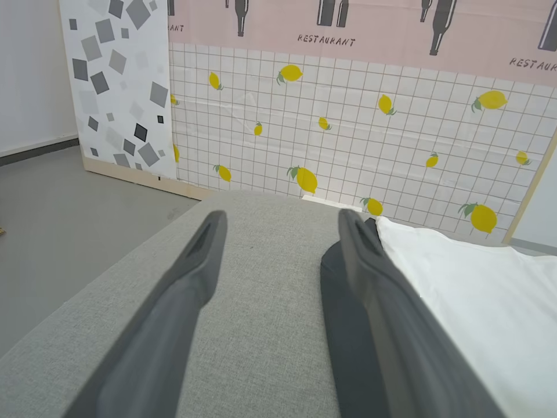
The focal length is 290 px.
Along the viewing direction, how far away is the point at (x=60, y=58) (centimeters)? 145
please estimate depth for the point at (x=54, y=101)
[centimeters] 152
How far back is the point at (x=75, y=69) relative to the point at (x=272, y=113), as seen by the camera (centimeters)? 17
distance camera the point at (x=512, y=165)
[centimeters] 84
I'm trying to tell which is farther from the camera, the point at (x=10, y=363) or the point at (x=529, y=182). point at (x=529, y=182)
Kindly provide the distance between the point at (x=272, y=113) and the point at (x=512, y=165). [centimeters] 77
